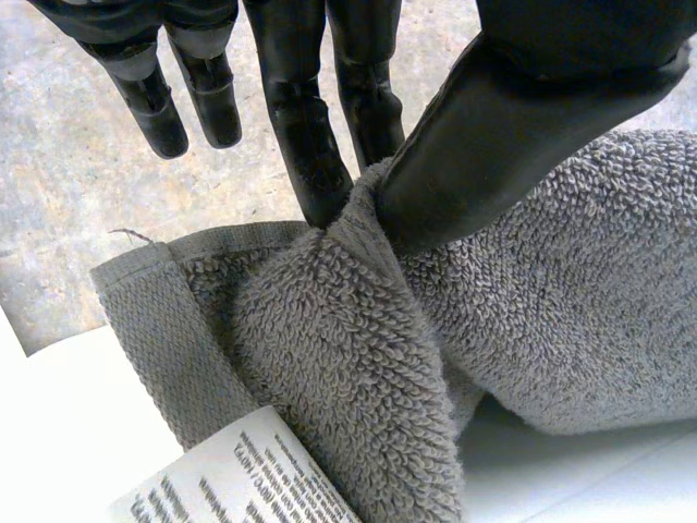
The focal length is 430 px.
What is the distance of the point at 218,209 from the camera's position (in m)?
0.63

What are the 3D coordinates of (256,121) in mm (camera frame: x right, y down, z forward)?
(-136, -211, 625)

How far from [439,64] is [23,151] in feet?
2.01

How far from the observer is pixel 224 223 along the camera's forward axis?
640mm

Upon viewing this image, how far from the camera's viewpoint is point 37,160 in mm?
554

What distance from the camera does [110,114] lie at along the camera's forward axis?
56.7 centimetres

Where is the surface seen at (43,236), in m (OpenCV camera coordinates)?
(-0.415, -0.038, 0.574)

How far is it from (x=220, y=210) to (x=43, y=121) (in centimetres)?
24.6

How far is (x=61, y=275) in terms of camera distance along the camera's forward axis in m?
0.59

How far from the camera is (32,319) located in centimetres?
58.9

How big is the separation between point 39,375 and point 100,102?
0.35m

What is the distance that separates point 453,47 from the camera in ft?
2.28

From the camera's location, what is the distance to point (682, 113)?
86.7cm

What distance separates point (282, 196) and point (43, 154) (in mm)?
318

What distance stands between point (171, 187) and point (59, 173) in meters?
0.14

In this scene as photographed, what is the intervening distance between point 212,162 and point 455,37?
44.0 centimetres

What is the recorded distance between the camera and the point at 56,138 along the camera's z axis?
0.56 meters

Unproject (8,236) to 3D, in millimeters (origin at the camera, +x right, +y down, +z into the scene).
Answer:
(-453, -37, 562)
